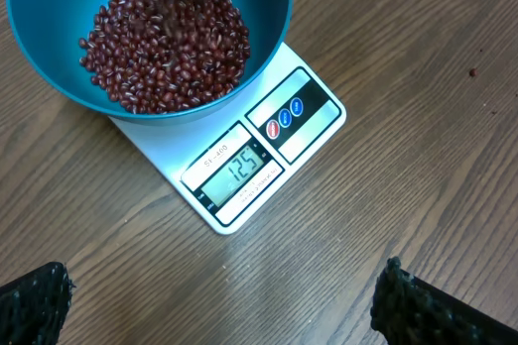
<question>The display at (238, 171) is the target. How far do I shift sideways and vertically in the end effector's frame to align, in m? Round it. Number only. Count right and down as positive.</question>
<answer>[0.01, 0.04]</answer>
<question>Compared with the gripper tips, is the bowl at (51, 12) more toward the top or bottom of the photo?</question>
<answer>top</answer>
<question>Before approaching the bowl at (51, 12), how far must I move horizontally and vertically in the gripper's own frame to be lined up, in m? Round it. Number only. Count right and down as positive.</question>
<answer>[-0.12, -0.07]</answer>
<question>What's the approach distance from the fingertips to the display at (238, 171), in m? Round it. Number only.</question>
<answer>0.16</answer>
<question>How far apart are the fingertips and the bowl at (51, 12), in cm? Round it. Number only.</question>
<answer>22</answer>
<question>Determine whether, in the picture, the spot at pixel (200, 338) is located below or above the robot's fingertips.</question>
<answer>below</answer>
